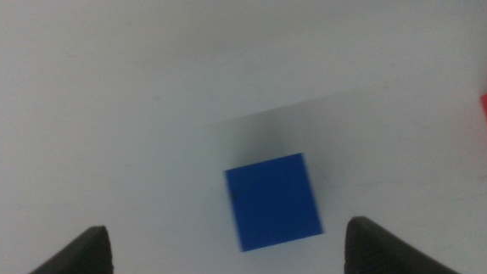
Does the blue cube @ (277, 219) measure less than 100 mm from side to side? Format: JSON
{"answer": true}
